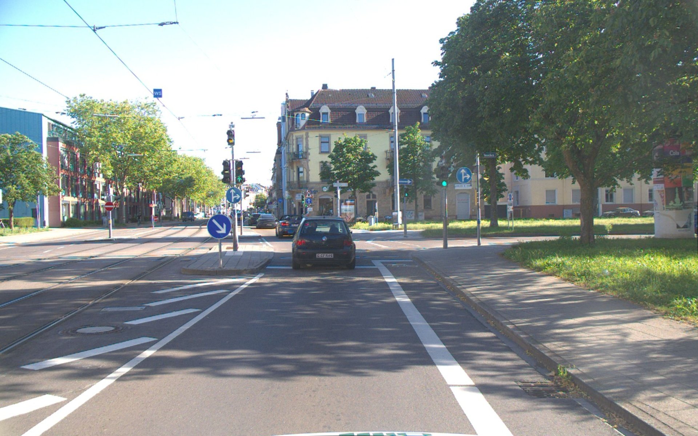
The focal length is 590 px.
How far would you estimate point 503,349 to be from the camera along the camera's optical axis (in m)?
6.72

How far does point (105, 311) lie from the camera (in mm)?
9145

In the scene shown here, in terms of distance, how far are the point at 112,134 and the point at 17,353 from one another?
2929 inches

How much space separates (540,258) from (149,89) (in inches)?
572

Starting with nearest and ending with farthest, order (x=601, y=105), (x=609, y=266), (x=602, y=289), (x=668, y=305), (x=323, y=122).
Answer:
(x=668, y=305), (x=602, y=289), (x=601, y=105), (x=609, y=266), (x=323, y=122)

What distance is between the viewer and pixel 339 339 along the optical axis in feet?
23.3

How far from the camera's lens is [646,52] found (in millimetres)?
8466

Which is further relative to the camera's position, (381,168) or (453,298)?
(381,168)

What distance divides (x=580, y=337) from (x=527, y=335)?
594 millimetres

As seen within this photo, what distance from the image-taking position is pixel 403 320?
335 inches

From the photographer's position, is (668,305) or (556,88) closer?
(668,305)

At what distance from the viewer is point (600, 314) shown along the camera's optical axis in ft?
26.2

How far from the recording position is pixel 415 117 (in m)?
75.8

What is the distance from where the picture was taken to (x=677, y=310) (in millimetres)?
7773

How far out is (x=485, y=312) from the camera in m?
9.13

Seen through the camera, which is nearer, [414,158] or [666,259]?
[666,259]

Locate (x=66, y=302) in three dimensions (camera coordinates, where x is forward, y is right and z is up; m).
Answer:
(10.23, -5.02, -1.45)

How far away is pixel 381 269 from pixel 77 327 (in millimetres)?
8950

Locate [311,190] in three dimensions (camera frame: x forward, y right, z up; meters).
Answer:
(62.85, -4.67, 2.46)

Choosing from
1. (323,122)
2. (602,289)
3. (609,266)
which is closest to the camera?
(602,289)

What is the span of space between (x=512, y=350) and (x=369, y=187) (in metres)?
55.9

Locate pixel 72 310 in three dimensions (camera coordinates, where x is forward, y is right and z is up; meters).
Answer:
(9.35, -4.50, -1.46)

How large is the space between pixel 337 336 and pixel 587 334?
9.84ft
